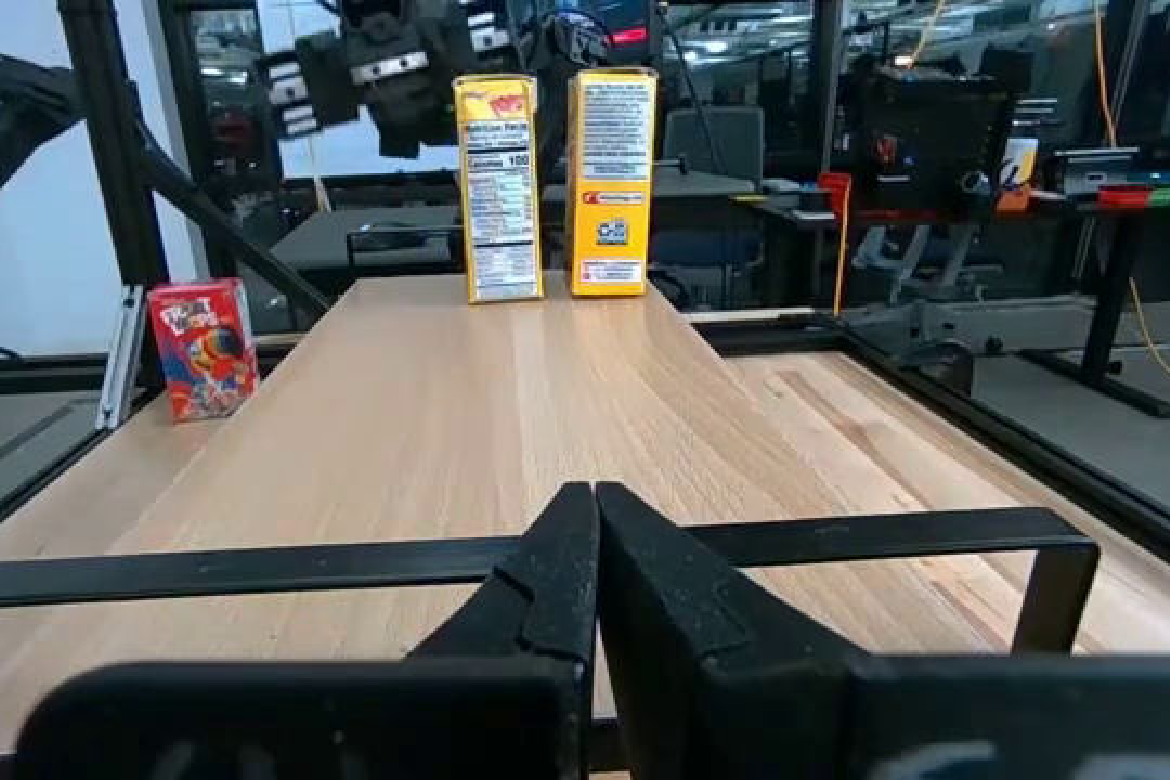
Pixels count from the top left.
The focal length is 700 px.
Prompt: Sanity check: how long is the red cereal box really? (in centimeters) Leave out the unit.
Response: 12.1

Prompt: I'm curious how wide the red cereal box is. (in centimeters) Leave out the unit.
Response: 7.9

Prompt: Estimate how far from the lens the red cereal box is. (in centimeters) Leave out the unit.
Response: 62.2

